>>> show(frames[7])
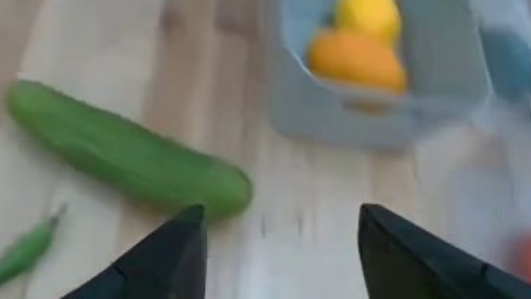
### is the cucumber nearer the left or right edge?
Left

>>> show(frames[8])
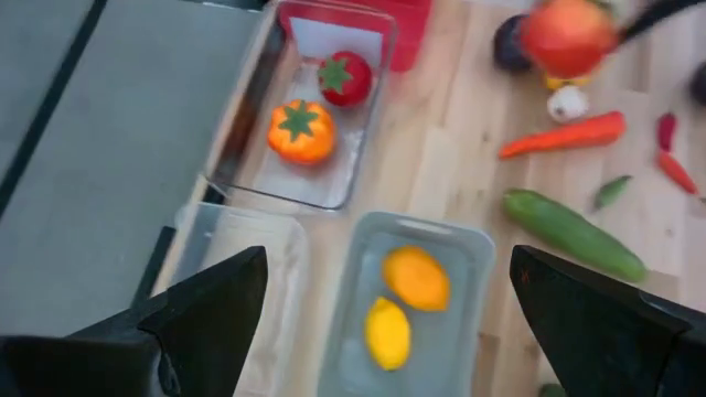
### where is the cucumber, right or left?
Right

